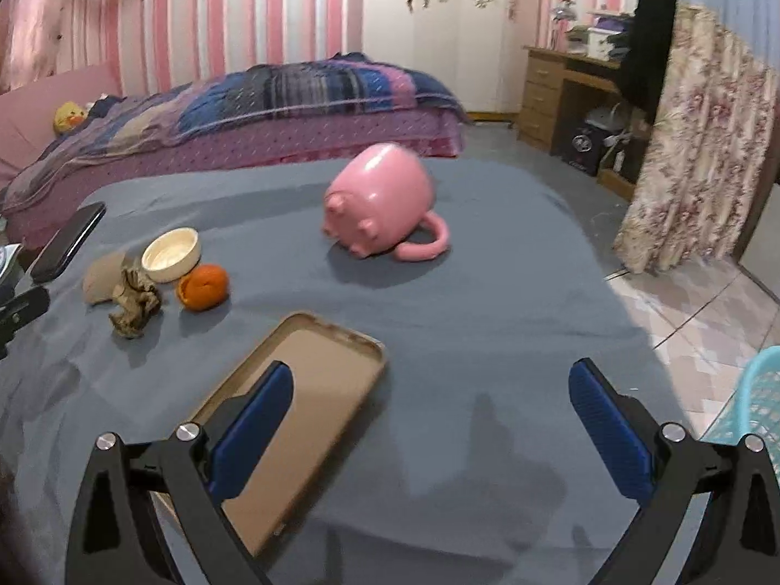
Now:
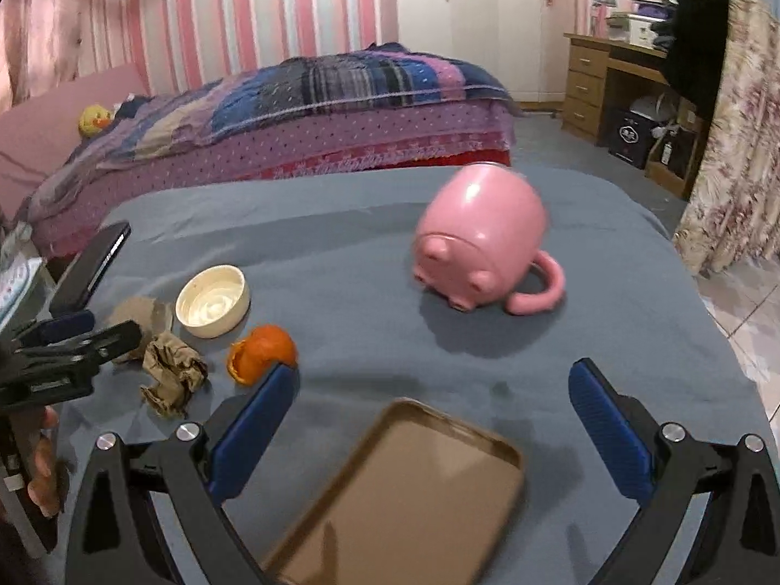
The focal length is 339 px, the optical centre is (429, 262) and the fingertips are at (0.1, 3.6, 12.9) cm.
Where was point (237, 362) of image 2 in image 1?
[185, 287]
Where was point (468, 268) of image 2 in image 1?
[358, 218]
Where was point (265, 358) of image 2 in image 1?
[204, 281]
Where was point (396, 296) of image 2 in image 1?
[311, 247]
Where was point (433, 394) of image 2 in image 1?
[325, 311]
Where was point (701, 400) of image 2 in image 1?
[574, 334]
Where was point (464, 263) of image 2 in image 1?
[355, 214]
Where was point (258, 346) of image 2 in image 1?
[201, 273]
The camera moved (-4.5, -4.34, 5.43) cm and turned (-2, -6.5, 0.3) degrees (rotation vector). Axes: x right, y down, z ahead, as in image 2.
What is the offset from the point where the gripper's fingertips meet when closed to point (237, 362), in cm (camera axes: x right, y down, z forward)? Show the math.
In image 1: (185, 287)
Lens distortion: too large to triangulate
Depth: about 16.0 cm
Right of the camera: about -10.6 cm
Down from the camera: about 5.6 cm
Offset = (right, down, depth) - fingertips = (-10.6, 5.6, 16.0) - (0.1, 3.6, 12.9) = (-10.7, 2.0, 3.1) cm
Would the fingertips close on that exact spot? no
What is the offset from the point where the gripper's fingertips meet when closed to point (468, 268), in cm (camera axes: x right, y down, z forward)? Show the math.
In image 1: (358, 218)
Lens distortion: small
Without the rotation = (358, 218) rotated by (2, 6.5, -0.3) degrees = (397, 207)
Disparity in x = 397 - 468 = -71 px
Pixels from centre = 397 - 429 = -32 px
Depth = (focal length * move right - pixels from centre * move ahead) / disparity = (339 * (-4.5) - (-32) * 5.43) / (-71) = (-1525.5 - (-173.76)) / (-71) = -1351.74 / (-71) = 19.0 cm
Right of the camera = (x - centre x) * depth / focal length = (468 - 429) * 19.0 / 339 = 2.2 cm
Down from the camera = (y - centre y) * depth / focal length = (268 - 262) * 19.0 / 339 = 0.3 cm
Offset = (right, down, depth) - fingertips = (2.2, 0.3, 19.0) - (0.1, 3.6, 12.9) = (2.1, -3.3, 6.1) cm
Would the fingertips close on that exact spot? no
